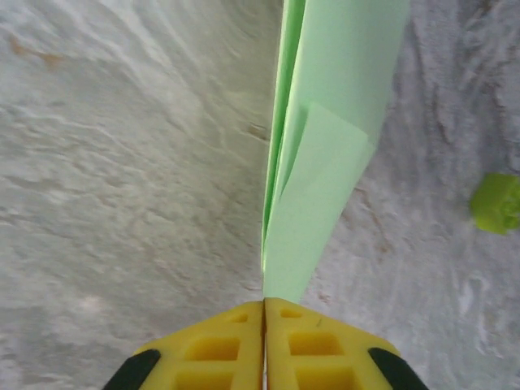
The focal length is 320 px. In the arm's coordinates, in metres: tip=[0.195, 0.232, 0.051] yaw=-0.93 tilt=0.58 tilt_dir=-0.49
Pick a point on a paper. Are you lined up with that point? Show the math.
Paper: pixel (340, 45)
Where the gripper would land: (212, 266)
Gap right in the picture ≈ 0.063 m
Gap up in the picture ≈ 0.089 m
Picture right, in the arm's axes = (cos(yaw), sin(yaw)) = (cos(-0.93), sin(-0.93)) = (0.598, -0.802)
Picture up, in the arm's axes = (-sin(yaw), cos(yaw)) = (0.802, 0.598)
Move = gap right · picture right + gap up · picture up = 0.063 · (0.598, -0.802) + 0.089 · (0.802, 0.598) = (0.109, 0.003) m
Target = tip + move = (0.195, 0.232) + (0.109, 0.003) = (0.304, 0.235) m
Length of the move = √(0.109² + 0.003²) = 0.109 m
Lined up (within 0.02 m)? 0.109 ≥ 0.02, so no
